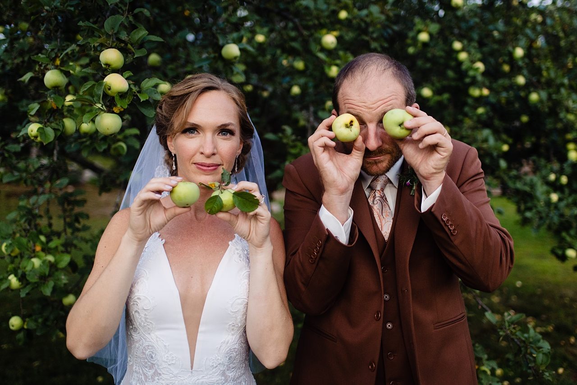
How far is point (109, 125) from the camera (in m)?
1.769
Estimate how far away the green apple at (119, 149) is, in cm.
227.3
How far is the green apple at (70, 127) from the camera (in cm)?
202.0
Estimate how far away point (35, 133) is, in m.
1.908
